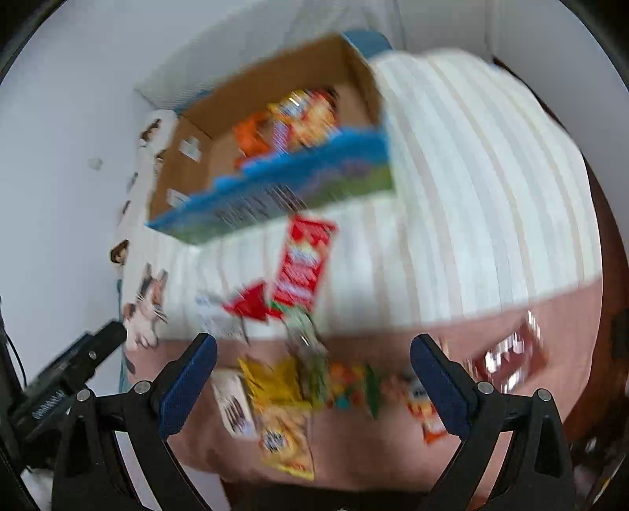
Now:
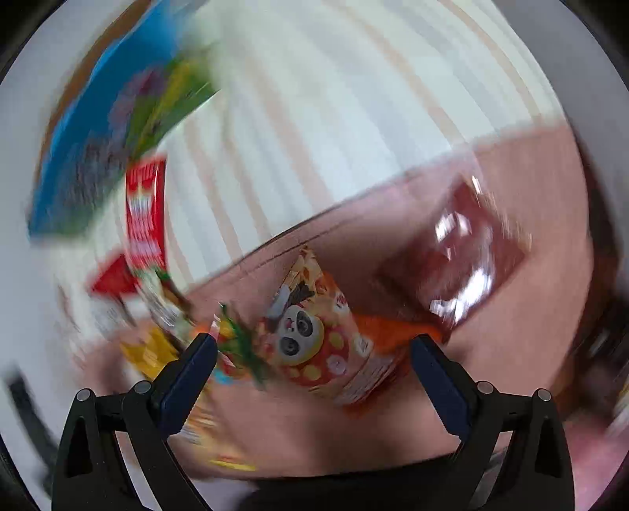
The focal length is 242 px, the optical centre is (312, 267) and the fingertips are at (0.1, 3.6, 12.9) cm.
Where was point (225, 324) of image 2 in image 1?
[360, 367]
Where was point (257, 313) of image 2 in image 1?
[394, 368]
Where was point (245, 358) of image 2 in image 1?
[368, 393]
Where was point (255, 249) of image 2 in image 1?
[404, 328]
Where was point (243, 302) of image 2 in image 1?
[382, 358]
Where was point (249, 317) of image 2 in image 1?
[385, 368]
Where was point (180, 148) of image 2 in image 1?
[355, 227]
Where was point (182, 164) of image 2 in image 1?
[356, 242]
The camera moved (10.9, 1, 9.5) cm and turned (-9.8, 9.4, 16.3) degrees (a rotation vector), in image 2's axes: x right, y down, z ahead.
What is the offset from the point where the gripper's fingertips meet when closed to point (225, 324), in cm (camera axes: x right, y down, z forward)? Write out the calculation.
Match in image 1: (360, 367)
Lens distortion: too large to triangulate
Depth ≈ 18.9 cm
Right of the camera ≈ -7.3 cm
Down from the camera ≈ 4.8 cm
Offset = (right, down, depth) − fingertips = (-7.3, 4.8, 18.9) − (0.1, 3.6, 12.9) = (-7.4, 1.2, 6.0) cm
If I closed now, would that point be between the fingertips? no
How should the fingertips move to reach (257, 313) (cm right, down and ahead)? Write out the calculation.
Match in image 1: (394, 368)
Lens distortion: too large to triangulate
Depth ≈ 18.1 cm
Right of the camera ≈ -4.3 cm
Down from the camera ≈ 3.6 cm
Offset = (right, down, depth) − fingertips = (-4.3, 3.6, 18.1) − (0.1, 3.6, 12.9) = (-4.4, 0.0, 5.2) cm
If I closed now, would that point be between the fingertips? no
